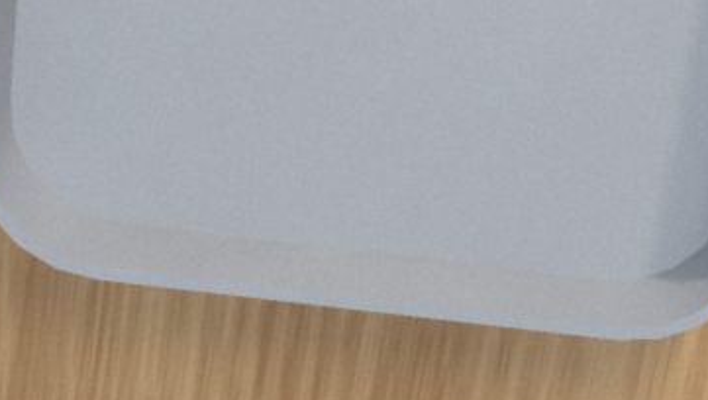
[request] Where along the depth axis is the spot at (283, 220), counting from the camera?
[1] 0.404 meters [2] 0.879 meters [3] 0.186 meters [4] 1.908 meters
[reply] 1
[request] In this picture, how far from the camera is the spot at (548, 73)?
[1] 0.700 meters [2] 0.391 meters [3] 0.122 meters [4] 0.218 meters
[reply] 2
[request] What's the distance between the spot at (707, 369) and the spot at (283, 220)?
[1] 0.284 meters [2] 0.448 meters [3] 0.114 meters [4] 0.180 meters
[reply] 3
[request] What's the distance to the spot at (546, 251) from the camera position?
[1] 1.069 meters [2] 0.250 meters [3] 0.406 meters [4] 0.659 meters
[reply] 3
